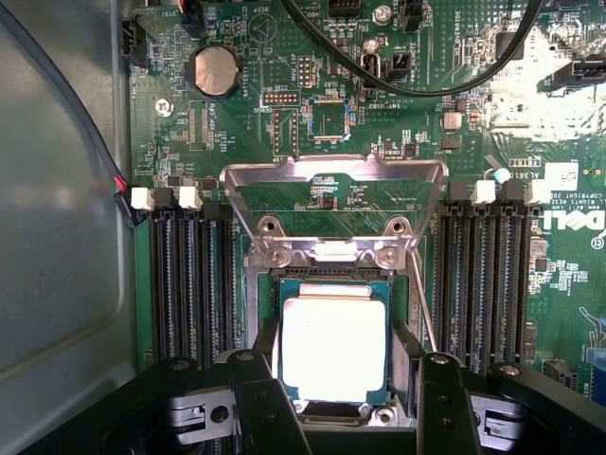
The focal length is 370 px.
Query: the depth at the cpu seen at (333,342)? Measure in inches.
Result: 5.9 in.
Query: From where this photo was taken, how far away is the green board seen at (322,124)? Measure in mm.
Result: 161 mm.
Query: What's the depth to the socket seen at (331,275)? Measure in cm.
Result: 16.0 cm.
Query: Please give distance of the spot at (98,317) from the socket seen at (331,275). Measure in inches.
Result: 3.8 in.
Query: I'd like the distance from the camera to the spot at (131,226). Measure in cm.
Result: 16.3 cm.
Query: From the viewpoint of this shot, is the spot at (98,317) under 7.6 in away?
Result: Yes.
